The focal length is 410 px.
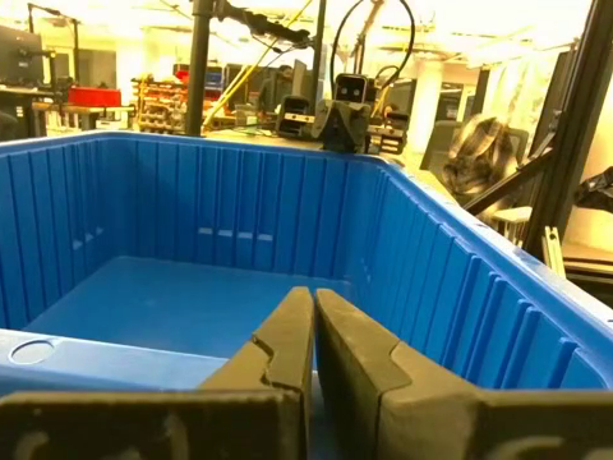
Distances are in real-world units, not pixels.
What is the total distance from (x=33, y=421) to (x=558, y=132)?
835mm

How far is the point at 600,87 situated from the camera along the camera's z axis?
0.68 meters

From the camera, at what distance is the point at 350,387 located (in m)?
0.07

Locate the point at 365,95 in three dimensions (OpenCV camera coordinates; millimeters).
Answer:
(78, -179, 558)

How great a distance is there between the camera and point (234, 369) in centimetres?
6.2

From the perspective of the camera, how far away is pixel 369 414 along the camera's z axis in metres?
0.06

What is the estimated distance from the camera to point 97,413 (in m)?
0.03

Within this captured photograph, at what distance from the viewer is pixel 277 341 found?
2.87 inches

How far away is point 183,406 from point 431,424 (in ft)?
0.09

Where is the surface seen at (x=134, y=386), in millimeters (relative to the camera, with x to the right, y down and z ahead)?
(-40, 36, 93)

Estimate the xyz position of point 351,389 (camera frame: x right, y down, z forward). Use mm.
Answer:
(8, 28, 72)

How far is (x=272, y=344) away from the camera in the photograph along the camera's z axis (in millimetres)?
72

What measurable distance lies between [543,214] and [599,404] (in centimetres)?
82.6

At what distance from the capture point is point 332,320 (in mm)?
85

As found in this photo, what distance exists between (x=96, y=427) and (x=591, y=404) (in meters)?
0.04

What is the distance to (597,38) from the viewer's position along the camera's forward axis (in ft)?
2.17

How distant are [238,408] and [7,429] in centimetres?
2.0
